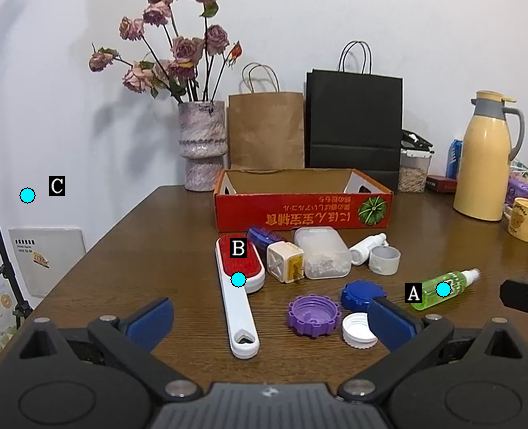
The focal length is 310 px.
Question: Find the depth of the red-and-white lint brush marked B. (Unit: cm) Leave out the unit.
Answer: 35.7

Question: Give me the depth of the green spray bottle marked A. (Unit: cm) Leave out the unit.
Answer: 31.5

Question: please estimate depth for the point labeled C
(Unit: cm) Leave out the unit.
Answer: 93.4

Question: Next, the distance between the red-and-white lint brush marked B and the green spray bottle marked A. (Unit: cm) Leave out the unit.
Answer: 25.0

